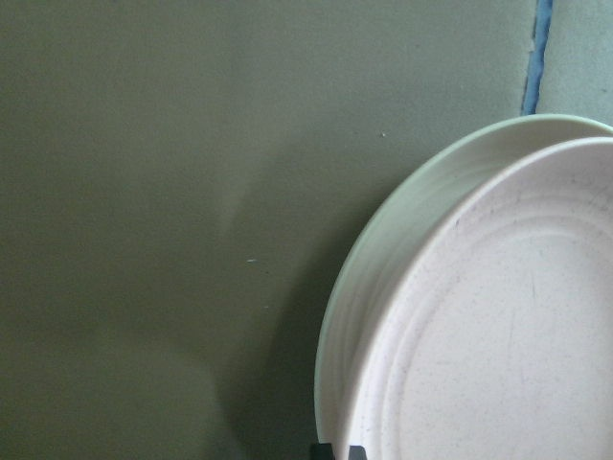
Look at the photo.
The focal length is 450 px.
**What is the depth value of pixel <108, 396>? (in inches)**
It's about 7.2 inches away.

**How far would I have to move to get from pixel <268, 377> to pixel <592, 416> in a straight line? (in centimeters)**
I'd say 15.3 centimeters.

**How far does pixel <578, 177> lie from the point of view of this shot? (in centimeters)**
Depth: 18.1 centimeters.

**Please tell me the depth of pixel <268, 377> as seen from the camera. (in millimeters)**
I'd estimate 203 millimeters.

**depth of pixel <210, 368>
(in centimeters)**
It's roughly 19.5 centimeters from the lens.

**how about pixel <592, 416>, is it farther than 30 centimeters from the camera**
No.

